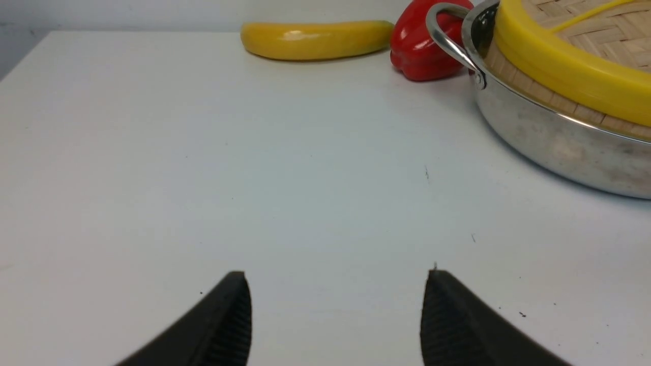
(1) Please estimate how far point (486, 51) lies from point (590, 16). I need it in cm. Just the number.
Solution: 8.2
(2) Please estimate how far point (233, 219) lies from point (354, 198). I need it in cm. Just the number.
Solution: 9.1
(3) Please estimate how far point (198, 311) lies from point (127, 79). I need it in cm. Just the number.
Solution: 42.4
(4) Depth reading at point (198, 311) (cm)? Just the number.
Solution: 9.3
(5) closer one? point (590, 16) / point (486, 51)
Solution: point (590, 16)
